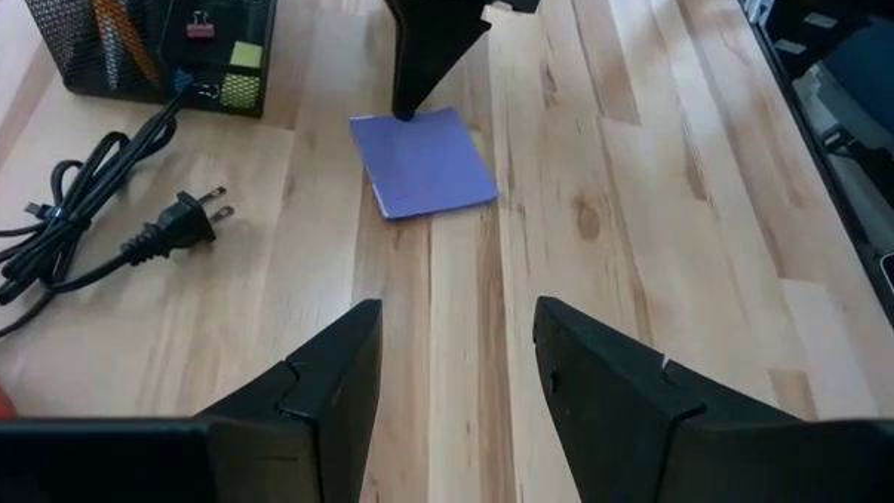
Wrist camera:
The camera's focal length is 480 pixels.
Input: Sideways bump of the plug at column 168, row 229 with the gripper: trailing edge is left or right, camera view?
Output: Right.
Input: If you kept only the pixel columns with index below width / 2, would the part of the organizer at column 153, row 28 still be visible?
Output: Yes.
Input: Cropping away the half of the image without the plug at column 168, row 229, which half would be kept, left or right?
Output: Left.
